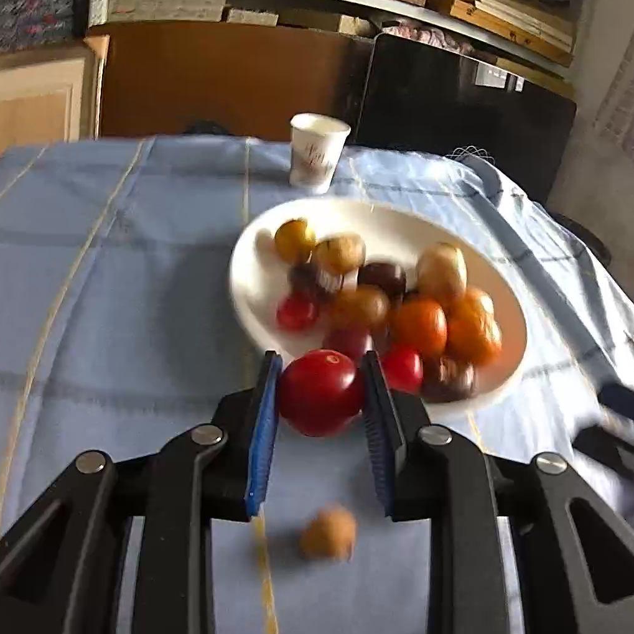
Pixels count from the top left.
Compare the paper cup and the red cherry tomato at 298,312. Which is longer in real life? Answer: the paper cup
To put the white plate at 395,234 where the red cherry tomato at 298,312 is, should it go right or left in the photo? Answer: left
Quick one: is the white plate at 395,234 farther from the lens than the red cherry tomato at 298,312, or closer? Answer: farther
Hey, how would you shift the white plate at 395,234 so it ends up where the paper cup at 316,139 is? Use the camera's left/right, up/down and forward/back. (Unit: m) Answer: 0.085 m to the left, 0.116 m up and 0.027 m forward
To reach the red cherry tomato at 298,312, which vertical direction in the picture must the paper cup travel? Answer: down
